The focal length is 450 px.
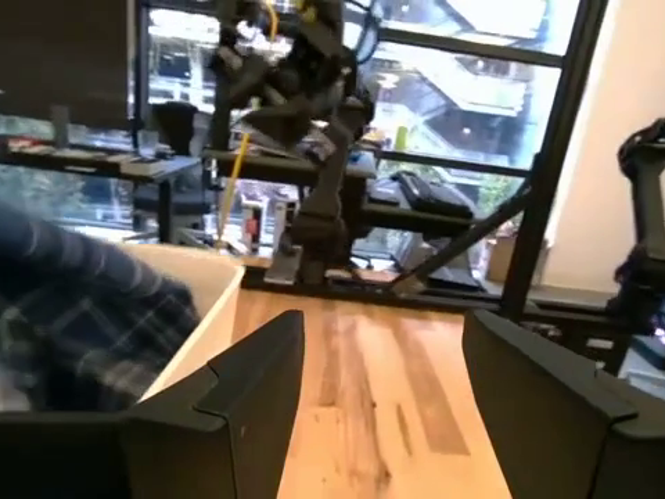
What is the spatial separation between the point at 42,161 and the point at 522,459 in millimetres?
2404

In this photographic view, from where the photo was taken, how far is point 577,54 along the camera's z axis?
679 millimetres

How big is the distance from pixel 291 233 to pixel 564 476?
70.5 centimetres

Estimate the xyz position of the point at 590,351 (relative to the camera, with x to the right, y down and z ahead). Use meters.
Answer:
(0.480, 0.189, 0.826)

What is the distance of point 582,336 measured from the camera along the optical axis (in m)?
0.82

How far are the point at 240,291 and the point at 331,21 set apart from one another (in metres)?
0.46

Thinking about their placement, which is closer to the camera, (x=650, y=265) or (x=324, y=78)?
(x=324, y=78)

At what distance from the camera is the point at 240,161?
1158 mm

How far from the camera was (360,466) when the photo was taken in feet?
1.42

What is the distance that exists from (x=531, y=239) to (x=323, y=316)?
0.38 metres

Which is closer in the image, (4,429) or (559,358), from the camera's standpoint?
(4,429)

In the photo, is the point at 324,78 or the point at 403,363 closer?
the point at 324,78

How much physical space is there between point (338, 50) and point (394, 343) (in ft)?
1.37

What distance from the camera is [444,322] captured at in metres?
0.79

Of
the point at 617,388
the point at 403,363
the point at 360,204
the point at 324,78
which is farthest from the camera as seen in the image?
the point at 360,204

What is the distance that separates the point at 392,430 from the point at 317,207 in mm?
392

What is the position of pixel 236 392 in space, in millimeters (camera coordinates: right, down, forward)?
(-14, 21, 65)

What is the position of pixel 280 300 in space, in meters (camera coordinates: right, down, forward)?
(-0.091, 0.088, 0.782)

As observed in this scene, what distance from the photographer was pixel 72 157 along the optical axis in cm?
204.9

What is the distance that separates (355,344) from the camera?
667 mm

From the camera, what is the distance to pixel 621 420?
0.06 meters

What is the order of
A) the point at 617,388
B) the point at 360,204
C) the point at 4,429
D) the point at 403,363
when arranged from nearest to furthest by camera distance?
the point at 4,429
the point at 617,388
the point at 403,363
the point at 360,204

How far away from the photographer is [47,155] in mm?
2032
